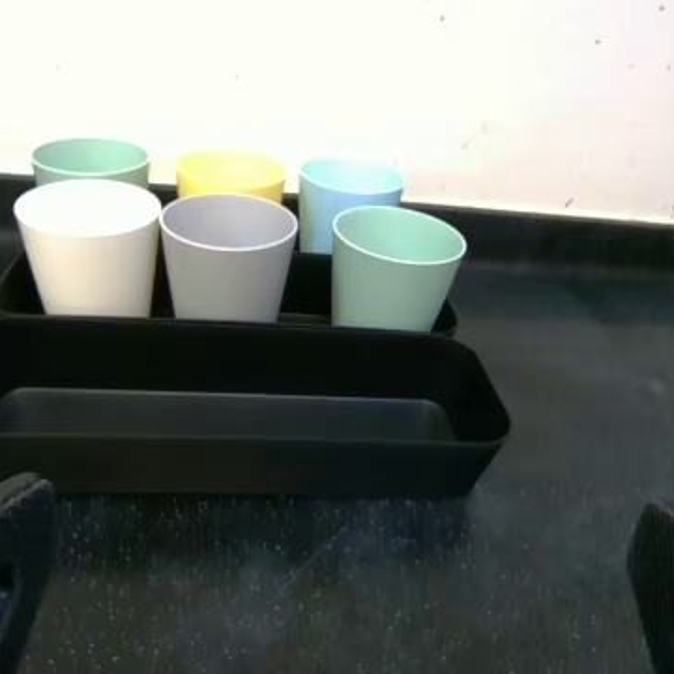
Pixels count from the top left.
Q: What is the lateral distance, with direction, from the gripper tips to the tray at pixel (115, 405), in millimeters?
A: 119 mm left
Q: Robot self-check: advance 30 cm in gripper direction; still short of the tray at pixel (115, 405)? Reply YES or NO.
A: NO
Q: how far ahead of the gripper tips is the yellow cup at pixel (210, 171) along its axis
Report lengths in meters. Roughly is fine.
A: 0.34 m
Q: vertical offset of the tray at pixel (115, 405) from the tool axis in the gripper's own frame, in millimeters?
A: 104 mm down
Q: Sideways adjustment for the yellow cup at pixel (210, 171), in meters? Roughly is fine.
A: 0.09 m left
